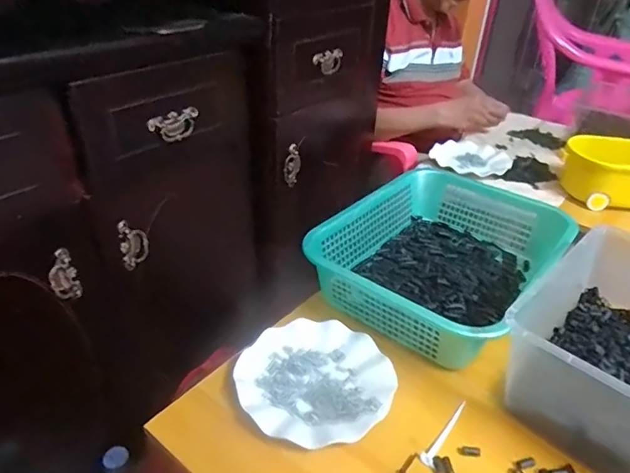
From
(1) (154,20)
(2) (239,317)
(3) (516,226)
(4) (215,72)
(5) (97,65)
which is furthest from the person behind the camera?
(2) (239,317)

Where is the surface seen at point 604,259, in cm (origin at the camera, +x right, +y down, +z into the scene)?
(52.4, 4.2, 86.2)

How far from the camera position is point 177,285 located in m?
0.91

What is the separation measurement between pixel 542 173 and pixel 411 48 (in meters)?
0.50

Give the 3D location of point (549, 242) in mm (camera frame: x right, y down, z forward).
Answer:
(376, 10, 764)

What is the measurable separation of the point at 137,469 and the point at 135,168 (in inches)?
24.29

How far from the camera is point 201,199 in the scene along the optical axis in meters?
0.85

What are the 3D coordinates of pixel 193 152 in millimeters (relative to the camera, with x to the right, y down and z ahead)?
(-200, -137, 779)

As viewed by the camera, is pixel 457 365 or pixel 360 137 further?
pixel 360 137

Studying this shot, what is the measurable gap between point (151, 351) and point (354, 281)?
19.53 inches

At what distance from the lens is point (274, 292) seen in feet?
3.45

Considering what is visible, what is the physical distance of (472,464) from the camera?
50.6cm

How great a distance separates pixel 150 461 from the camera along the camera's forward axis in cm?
94.8

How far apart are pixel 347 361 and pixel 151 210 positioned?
407mm

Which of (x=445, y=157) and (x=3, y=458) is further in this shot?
(x=445, y=157)

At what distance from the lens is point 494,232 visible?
0.87 m

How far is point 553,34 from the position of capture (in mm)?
1789

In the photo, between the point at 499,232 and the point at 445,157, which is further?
the point at 445,157

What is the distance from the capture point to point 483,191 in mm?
886

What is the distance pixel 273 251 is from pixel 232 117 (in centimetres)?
32.3

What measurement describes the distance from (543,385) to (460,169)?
2.145 ft

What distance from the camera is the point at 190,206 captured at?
0.84m

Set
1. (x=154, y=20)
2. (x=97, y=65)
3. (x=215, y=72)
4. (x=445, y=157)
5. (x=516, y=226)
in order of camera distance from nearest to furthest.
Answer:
(x=97, y=65)
(x=154, y=20)
(x=215, y=72)
(x=516, y=226)
(x=445, y=157)
